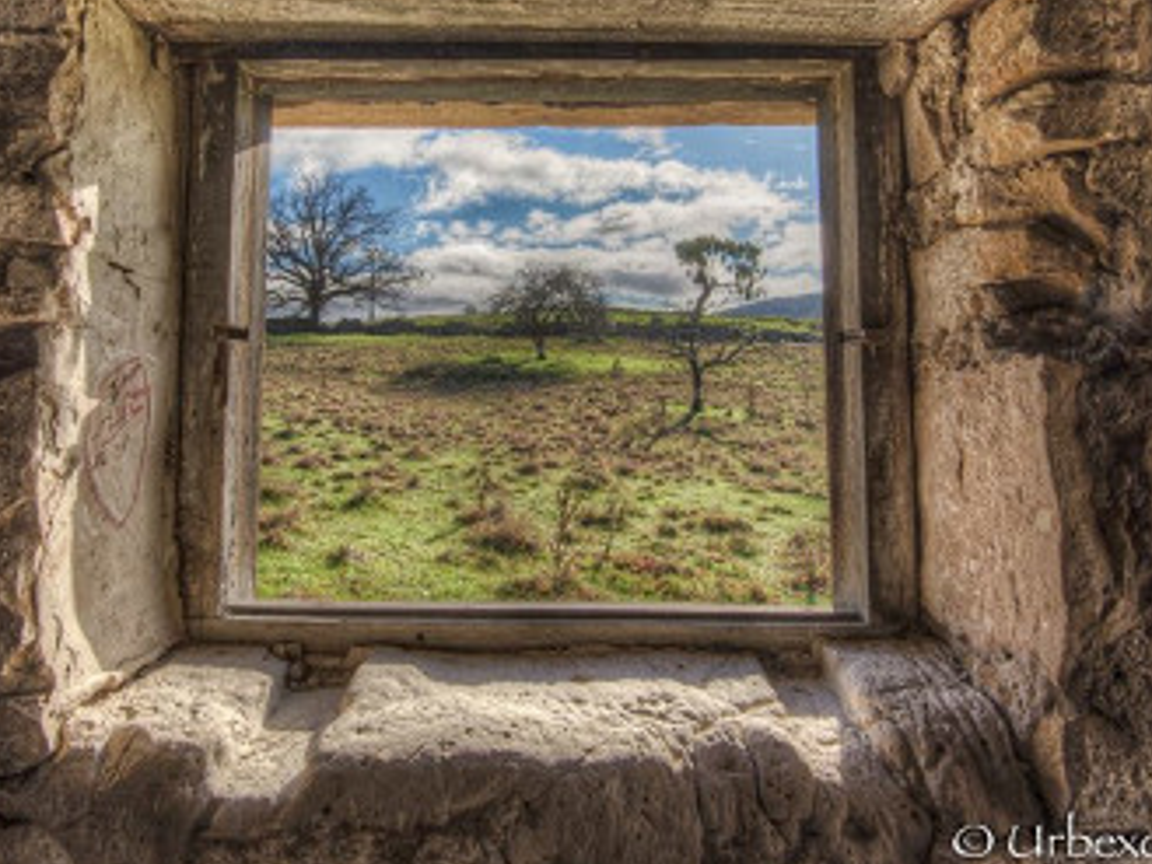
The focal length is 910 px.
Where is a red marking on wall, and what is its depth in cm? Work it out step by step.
Pixel: (120, 442)
Opposite edges: (110, 522), (127, 358)
Apparent span = sqrt((127 - 110)**2 + (522 - 358)**2) = 165 px
Physical span ~ 18.7 cm
Distance = focal length * physical span / apparent span = 910 * 18.7 / 165 = 103.1 cm
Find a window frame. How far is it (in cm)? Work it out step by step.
Pixel: (540, 82)
Opposite edges: (183, 320), (905, 348)
Apparent span = sqrt((905 - 183)**2 + (348 - 320)**2) = 723 px
Physical span ~ 91.8 cm
Distance = focal length * physical span / apparent span = 910 * 91.8 / 723 = 115.5 cm
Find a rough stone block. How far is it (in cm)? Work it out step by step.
Pixel: (999, 505)
Opposite edges: (989, 362), (1013, 659)
Apparent span = sqrt((1013 - 989)**2 + (659 - 362)**2) = 298 px
Physical span ~ 31.4 cm
Distance = focal length * physical span / apparent span = 910 * 31.4 / 298 = 95.9 cm
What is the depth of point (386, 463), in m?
1.51
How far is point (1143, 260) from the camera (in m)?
0.89
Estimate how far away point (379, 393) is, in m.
1.53
